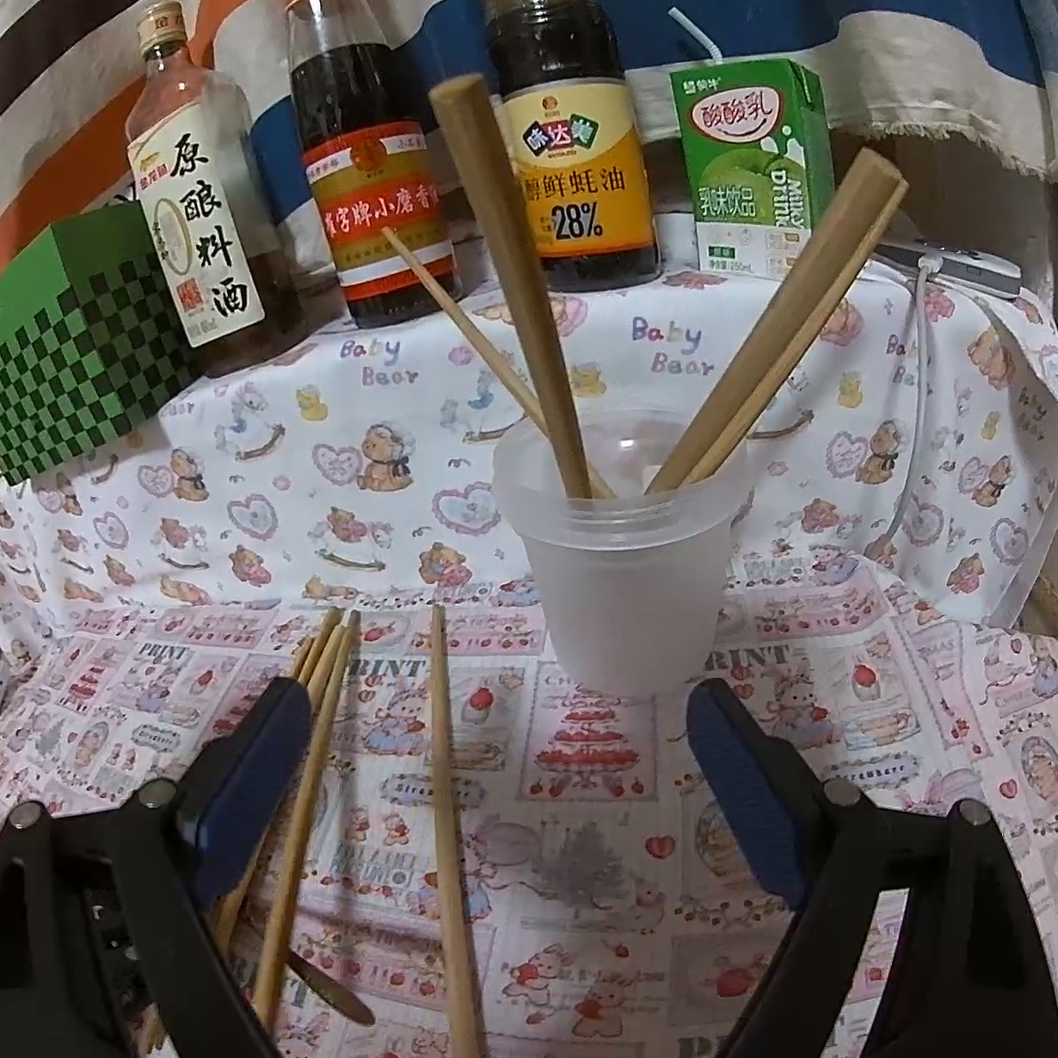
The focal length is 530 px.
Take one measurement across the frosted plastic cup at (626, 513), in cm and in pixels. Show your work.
Actual size ≈ 12.6 cm
Edge pixels: (606, 406), (660, 692)
Size in the image = √((660 - 606)² + (692 - 406)²) = 291 px
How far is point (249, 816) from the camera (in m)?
0.075
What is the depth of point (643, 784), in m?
0.177
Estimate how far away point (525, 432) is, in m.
0.220
